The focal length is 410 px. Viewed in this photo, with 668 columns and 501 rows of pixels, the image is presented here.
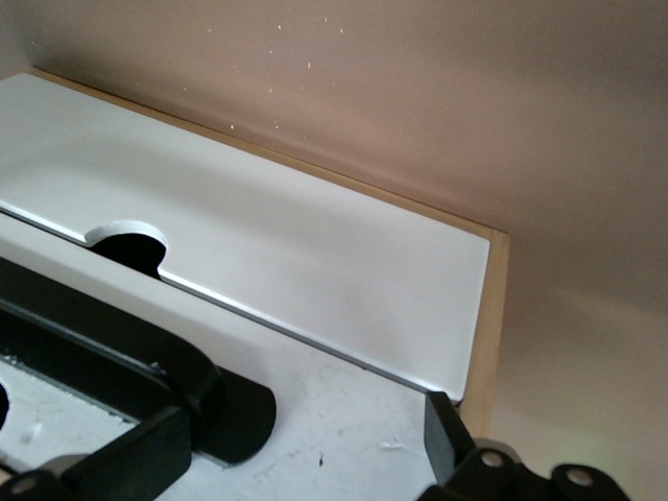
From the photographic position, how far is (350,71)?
197 millimetres

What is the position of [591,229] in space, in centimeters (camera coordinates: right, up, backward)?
(13.0, 1.2, -20.5)

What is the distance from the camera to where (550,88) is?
170 millimetres

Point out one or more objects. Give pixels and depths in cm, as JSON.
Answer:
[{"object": "handle", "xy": [103, 343], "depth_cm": 13.2}]

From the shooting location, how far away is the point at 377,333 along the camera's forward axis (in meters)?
0.165

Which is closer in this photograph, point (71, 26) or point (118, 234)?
point (118, 234)

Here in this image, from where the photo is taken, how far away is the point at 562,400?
0.999 feet

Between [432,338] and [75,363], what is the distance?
134 millimetres

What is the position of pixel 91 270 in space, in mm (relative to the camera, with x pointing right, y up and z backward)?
(-101, -8, -166)

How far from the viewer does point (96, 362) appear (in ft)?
0.453

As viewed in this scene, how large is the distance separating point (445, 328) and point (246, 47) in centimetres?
17.1

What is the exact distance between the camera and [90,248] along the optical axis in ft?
0.588

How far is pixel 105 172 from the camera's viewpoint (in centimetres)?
20.4

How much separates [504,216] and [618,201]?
0.051 m

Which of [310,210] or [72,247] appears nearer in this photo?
[72,247]

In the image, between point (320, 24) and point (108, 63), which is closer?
point (320, 24)

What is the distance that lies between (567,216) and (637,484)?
29.2cm

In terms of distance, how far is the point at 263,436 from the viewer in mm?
134
